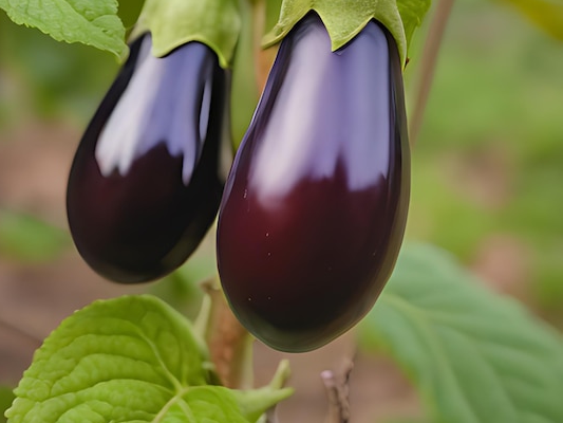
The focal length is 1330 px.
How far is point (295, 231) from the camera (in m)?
0.471
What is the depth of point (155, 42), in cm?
55.9
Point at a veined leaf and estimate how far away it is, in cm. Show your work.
Pixel: (129, 396)
Edge pixels: (19, 385), (285, 396)
Span in pixels = √((285 − 19)² + (396 − 385)²) = 266 px
Physical span ≈ 11.4 cm
Distance from the camera = focal length × physical span ÷ span in pixels = 1330 × 11.4 ÷ 266 = 57.0 cm
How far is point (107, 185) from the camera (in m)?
0.546
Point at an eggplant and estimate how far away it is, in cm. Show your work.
Pixel: (318, 188)
Edge pixels: (283, 350), (372, 20)
Span in pixels = √((372 − 283)² + (350 − 20)²) = 342 px
Physical span ≈ 12.2 cm
Distance from the camera = focal length × physical span ÷ span in pixels = 1330 × 12.2 ÷ 342 = 47.4 cm
